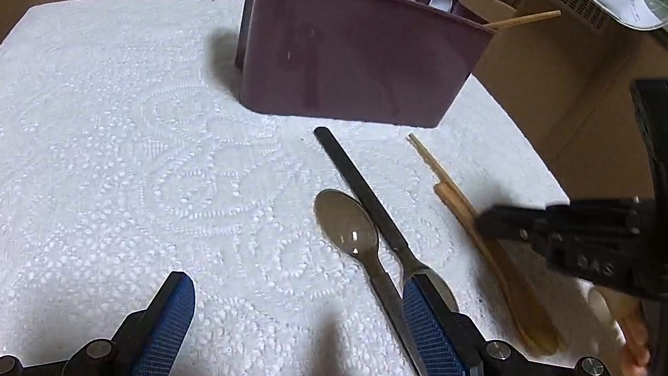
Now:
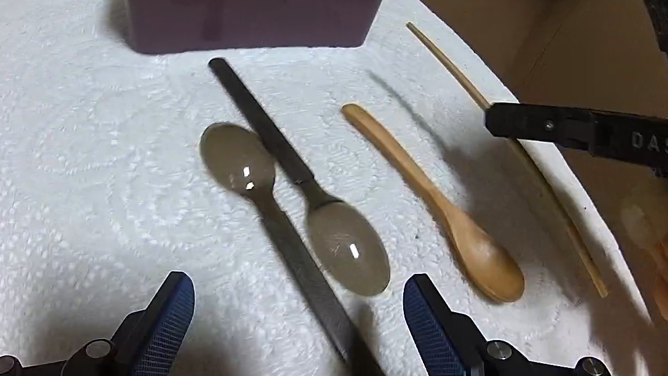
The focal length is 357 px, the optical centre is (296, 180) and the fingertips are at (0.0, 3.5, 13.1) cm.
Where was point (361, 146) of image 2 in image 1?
[440, 222]
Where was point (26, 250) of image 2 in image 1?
[150, 283]
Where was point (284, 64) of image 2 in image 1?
[376, 139]
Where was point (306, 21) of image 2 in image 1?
[396, 102]
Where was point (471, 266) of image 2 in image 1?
[521, 326]
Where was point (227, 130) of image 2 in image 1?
[335, 197]
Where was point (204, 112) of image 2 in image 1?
[315, 177]
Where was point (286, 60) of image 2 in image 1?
[377, 135]
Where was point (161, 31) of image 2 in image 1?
[271, 93]
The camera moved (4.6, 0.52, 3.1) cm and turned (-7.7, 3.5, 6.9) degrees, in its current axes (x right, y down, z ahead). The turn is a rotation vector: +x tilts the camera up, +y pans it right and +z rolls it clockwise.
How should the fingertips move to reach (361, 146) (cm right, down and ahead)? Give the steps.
Match in image 1: (440, 222)
Lens distortion: too large to triangulate
Estimated depth ≈ 19.8 cm
Right of the camera = (x - centre x) · depth / focal length = (361 - 296) · 19.8 / 357 = 3.6 cm
Down from the camera = (y - centre y) · depth / focal length = (146 - 180) · 19.8 / 357 = -1.9 cm
Offset = (right, down, depth) - fingertips = (3.6, -1.9, 19.8) - (0.0, 3.5, 13.1) = (3.6, -5.4, 6.7) cm
Is that point where the fingertips would close? no
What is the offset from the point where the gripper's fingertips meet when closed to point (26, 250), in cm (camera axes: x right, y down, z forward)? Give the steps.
Match in image 1: (150, 283)
Lens distortion: too large to triangulate
Estimated depth ≈ 12.0 cm
Right of the camera ≈ -11.7 cm
Down from the camera ≈ 3.0 cm
Offset = (right, down, depth) - fingertips = (-11.7, 3.0, 12.0) - (0.0, 3.5, 13.1) = (-11.7, -0.5, -1.1) cm
Is that point where the fingertips would close? no
